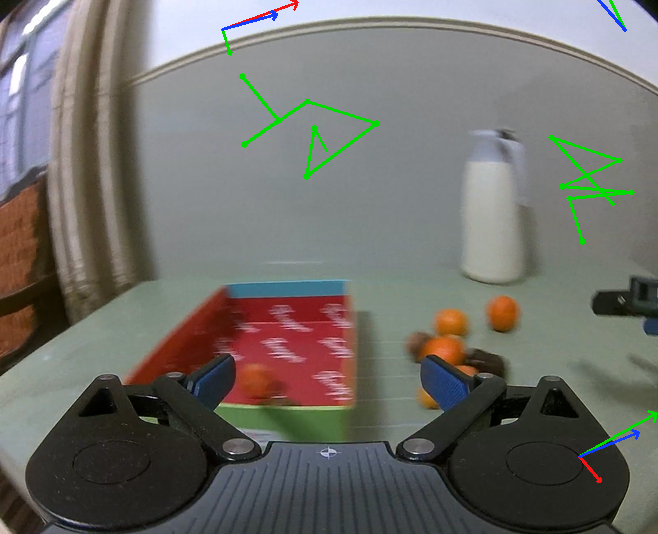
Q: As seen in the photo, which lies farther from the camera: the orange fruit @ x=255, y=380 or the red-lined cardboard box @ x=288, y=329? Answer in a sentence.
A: Comparing the orange fruit @ x=255, y=380 with the red-lined cardboard box @ x=288, y=329, the object at greater depth is the red-lined cardboard box.
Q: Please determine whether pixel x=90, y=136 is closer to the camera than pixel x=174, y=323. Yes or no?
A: No.
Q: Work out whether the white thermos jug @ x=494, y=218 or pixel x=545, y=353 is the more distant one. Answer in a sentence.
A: Of the white thermos jug @ x=494, y=218 and pixel x=545, y=353, the one with the larger depth is the white thermos jug @ x=494, y=218.
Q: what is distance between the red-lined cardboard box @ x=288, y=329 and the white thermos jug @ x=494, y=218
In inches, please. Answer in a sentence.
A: Taking depth into account, the red-lined cardboard box @ x=288, y=329 and the white thermos jug @ x=494, y=218 are 14.5 in apart.
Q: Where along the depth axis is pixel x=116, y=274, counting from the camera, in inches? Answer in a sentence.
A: In this image, the depth of pixel x=116, y=274 is roughly 25.1 in.
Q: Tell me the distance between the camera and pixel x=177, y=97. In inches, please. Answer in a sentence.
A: From the look of it, pixel x=177, y=97 is 22.4 in from the camera.
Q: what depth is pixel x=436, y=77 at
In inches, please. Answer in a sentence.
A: Pixel x=436, y=77 has a depth from the camera of 19.5 in.
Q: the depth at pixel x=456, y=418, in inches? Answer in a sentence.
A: Pixel x=456, y=418 lies at roughly 2.8 in from the camera.
